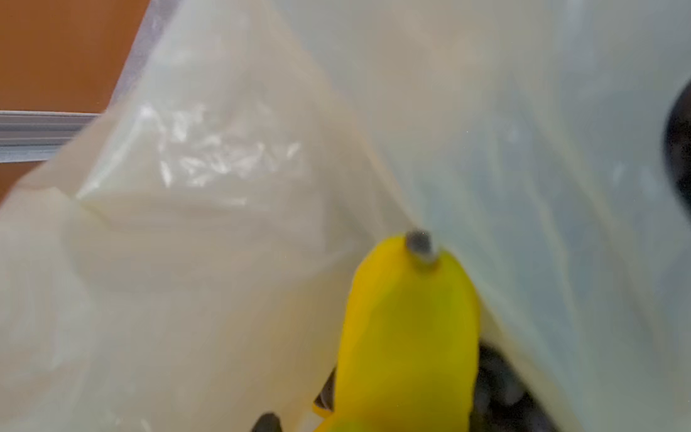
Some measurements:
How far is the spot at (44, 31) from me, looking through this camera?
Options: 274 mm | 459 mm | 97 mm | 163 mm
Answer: 459 mm
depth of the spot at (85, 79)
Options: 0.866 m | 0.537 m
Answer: 0.537 m
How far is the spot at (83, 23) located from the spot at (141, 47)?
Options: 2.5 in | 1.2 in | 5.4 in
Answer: 2.5 in
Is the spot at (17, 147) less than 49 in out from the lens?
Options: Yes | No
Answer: Yes
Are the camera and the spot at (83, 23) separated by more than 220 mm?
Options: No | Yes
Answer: Yes
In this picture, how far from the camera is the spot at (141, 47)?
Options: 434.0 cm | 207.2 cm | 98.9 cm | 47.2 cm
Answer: 47.2 cm
